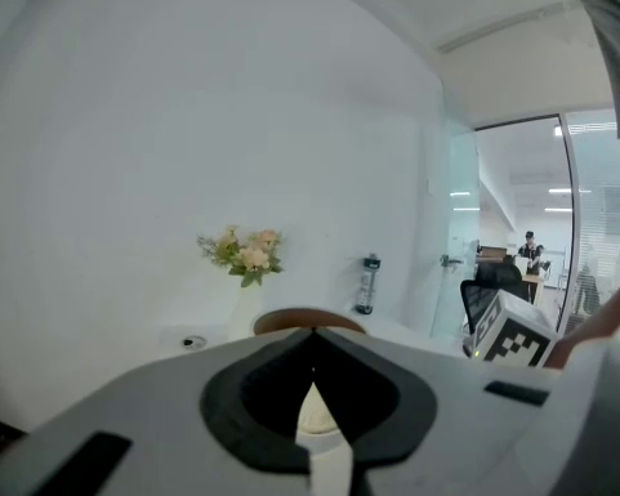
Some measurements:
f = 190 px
From this vantage point, how far off is the spot at pixel (179,97)? about 406 millimeters
please estimate depth for the container located at (311,322) about 354 millimeters
